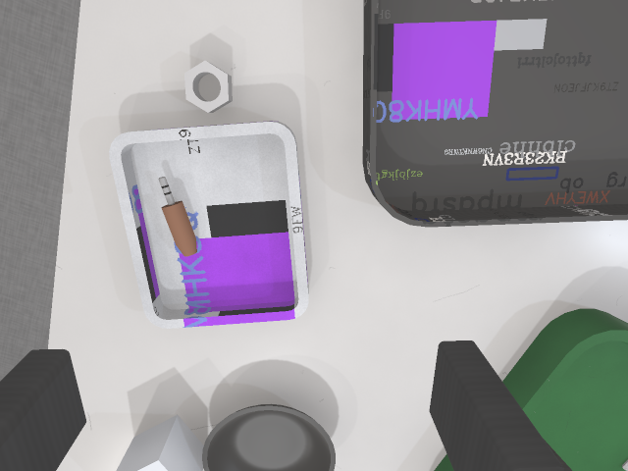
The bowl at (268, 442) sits twenty-five centimetres from the camera.
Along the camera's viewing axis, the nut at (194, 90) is eighteen centimetres out.
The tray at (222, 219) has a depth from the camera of twenty centimetres.
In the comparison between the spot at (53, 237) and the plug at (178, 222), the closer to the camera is the plug at (178, 222).
